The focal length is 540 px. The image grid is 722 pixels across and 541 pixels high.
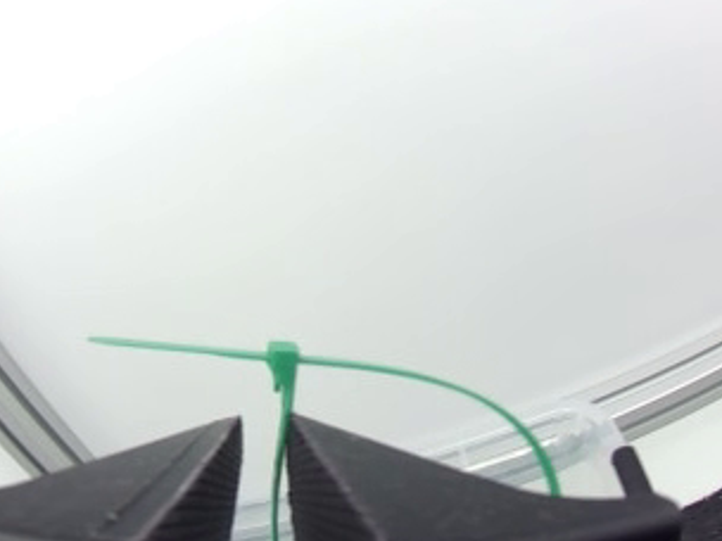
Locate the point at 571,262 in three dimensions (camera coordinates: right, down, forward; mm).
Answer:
(145, -6, 352)

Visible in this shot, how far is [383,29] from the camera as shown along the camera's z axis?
0.27 m

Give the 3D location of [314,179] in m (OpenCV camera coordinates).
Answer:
(-0.026, -0.053, 0.309)

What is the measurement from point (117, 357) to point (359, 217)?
20.5 centimetres

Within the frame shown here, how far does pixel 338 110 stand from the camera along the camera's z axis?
28.9 cm

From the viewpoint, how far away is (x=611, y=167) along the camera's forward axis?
1.046ft

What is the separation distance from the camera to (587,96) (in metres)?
0.29

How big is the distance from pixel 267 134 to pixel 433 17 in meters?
0.11

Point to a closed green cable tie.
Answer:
(283,361)

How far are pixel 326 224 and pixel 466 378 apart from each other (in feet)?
0.54

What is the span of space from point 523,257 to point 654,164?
11.3cm

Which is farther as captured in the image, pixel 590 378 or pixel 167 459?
pixel 590 378

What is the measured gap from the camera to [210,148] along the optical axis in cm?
29.3

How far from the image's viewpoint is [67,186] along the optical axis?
0.964ft

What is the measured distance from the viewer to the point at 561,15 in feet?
0.89

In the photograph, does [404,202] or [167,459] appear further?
[404,202]

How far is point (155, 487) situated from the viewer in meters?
0.05

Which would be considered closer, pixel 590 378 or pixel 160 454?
pixel 160 454
